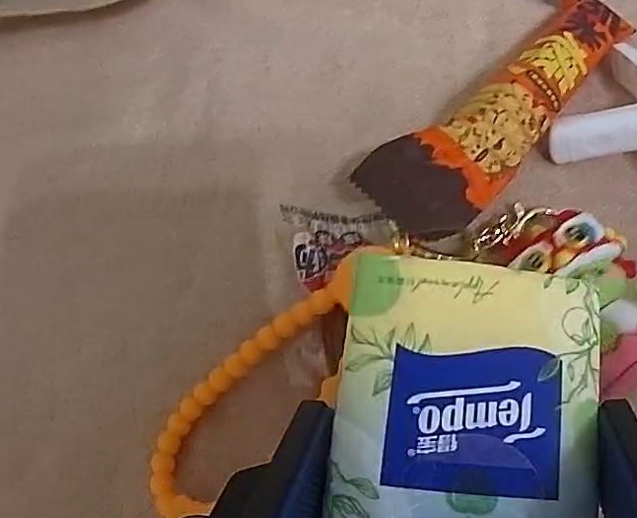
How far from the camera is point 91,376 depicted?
0.180 m

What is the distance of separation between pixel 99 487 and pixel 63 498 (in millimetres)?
13

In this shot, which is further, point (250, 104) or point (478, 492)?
point (250, 104)

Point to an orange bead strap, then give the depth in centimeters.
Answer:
(217, 394), 16.6 centimeters

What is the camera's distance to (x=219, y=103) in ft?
0.736

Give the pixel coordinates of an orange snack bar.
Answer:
(503, 117)

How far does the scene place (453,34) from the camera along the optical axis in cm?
22.9

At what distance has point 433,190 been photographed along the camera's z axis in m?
0.172

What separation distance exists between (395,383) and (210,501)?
0.259 feet

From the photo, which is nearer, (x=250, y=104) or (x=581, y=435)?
(x=581, y=435)

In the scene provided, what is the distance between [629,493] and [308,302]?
0.339 ft

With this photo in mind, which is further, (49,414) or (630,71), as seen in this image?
(630,71)

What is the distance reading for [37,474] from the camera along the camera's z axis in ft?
0.550

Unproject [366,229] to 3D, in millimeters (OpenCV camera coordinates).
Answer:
(15, -9, 187)

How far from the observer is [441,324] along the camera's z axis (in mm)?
112

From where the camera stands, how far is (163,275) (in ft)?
0.633

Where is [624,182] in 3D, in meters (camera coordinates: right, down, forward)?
(0.104, -0.027, 0.188)

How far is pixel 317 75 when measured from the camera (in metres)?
0.225

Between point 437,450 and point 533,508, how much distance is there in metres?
0.020
